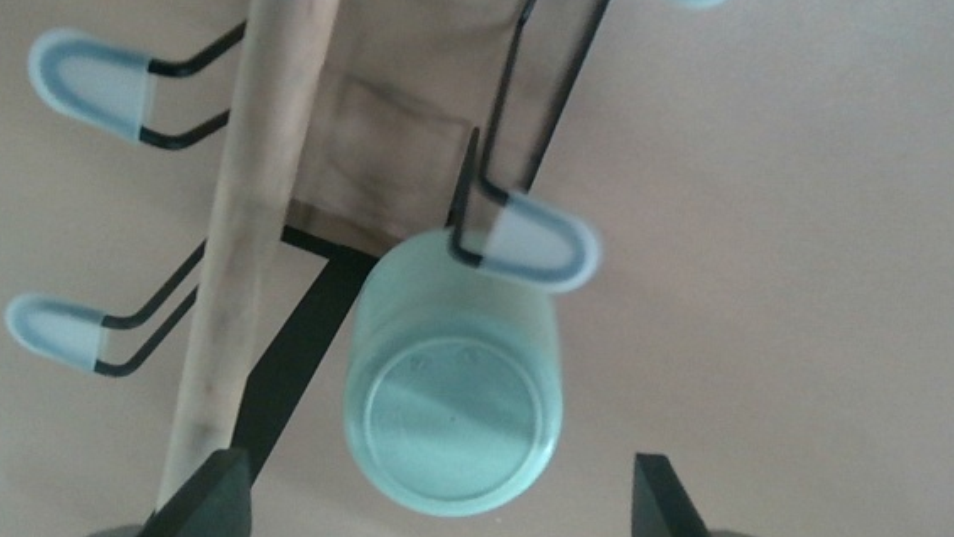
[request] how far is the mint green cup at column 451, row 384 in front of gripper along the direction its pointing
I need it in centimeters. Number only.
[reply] 0.7
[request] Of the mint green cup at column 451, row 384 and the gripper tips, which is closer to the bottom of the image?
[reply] the gripper tips
